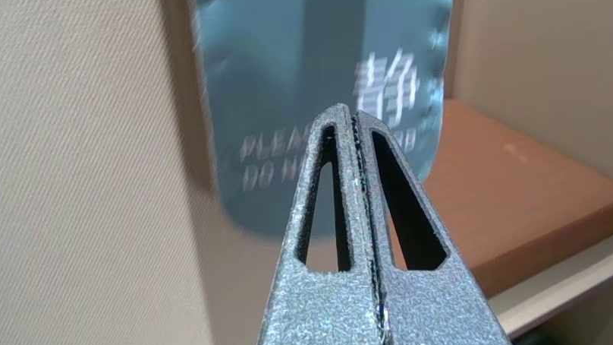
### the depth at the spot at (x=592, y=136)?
It's roughly 84.0 cm from the lens.

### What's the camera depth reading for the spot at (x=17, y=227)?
It's 19.3 cm away.

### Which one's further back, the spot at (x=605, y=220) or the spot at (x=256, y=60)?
The farther one is the spot at (x=605, y=220).

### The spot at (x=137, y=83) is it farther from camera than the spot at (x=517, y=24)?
no

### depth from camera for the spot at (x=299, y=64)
Around 16.2 cm.

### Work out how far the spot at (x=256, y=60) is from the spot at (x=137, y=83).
Best guess: 6.0 cm.

